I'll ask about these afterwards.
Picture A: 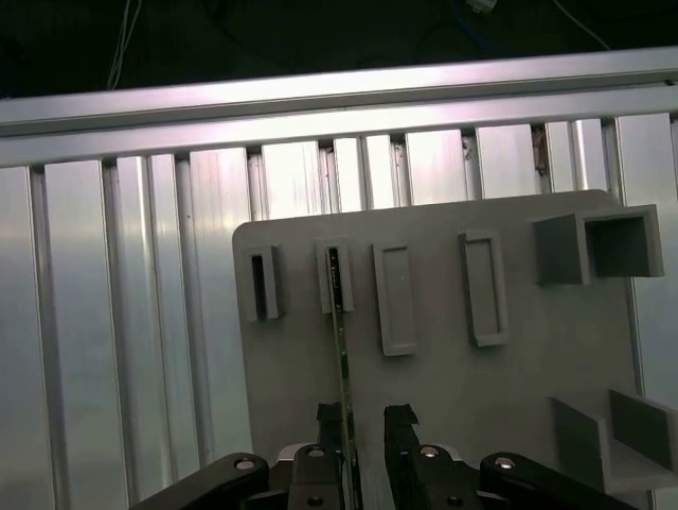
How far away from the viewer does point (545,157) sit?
236 millimetres

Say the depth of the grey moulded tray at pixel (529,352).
222 millimetres

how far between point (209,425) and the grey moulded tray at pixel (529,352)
178 millimetres

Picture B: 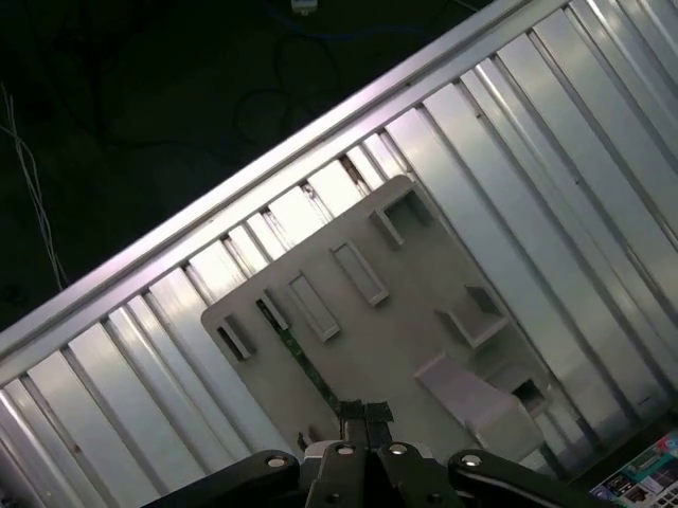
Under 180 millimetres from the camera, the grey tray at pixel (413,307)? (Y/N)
N

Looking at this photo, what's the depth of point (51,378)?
339 millimetres

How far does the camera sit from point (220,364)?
345 millimetres

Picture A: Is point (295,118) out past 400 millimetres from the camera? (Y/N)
N

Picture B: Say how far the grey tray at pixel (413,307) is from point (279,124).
949 millimetres

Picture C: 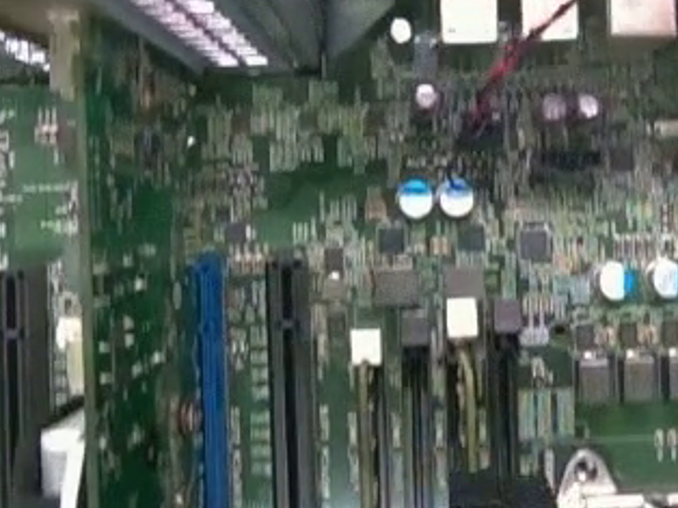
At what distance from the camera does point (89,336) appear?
138 millimetres

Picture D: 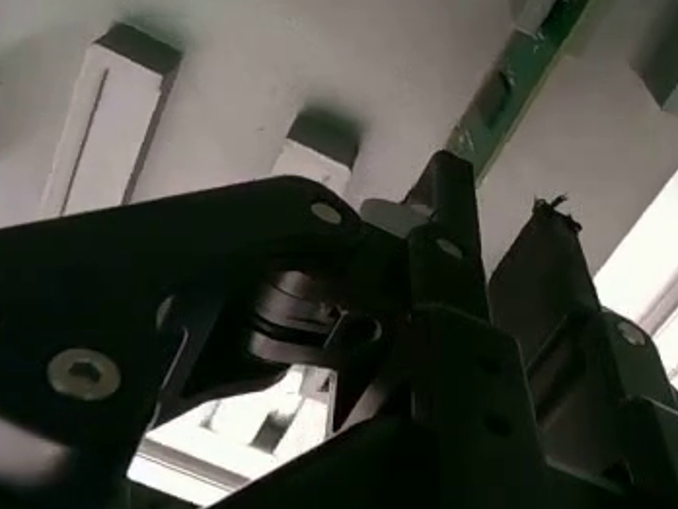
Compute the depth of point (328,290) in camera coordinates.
110 millimetres

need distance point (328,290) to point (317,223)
9 millimetres

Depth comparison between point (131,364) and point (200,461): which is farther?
point (200,461)

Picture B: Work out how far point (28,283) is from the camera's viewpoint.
1147 millimetres

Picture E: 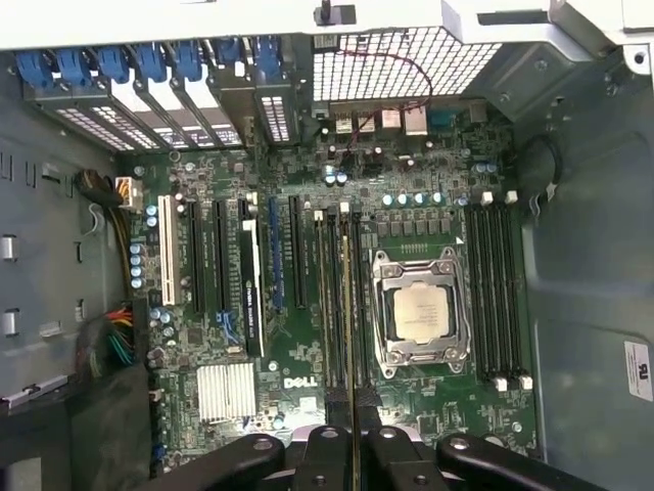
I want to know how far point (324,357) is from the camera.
327 millimetres

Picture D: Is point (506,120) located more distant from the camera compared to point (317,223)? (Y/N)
Y

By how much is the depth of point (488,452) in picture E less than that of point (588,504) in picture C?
96 millimetres

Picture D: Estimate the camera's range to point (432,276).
108 millimetres

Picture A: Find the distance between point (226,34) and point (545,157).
1048 millimetres

